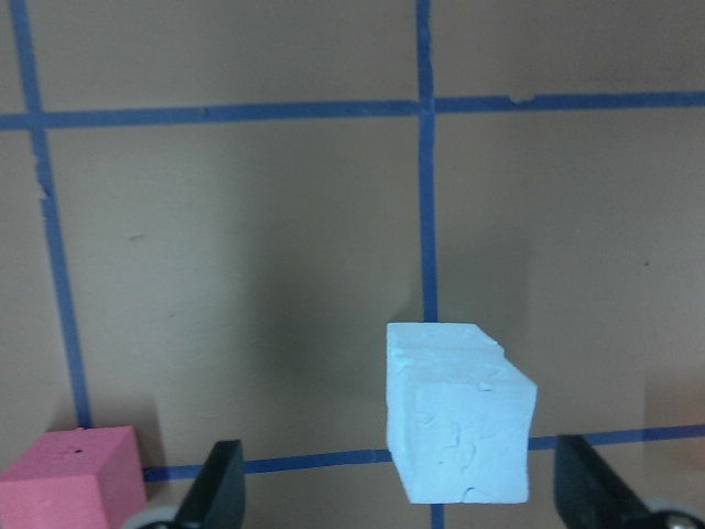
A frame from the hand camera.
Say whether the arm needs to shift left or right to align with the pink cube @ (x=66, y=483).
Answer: left
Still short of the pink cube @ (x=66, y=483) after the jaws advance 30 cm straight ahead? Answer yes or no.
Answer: no
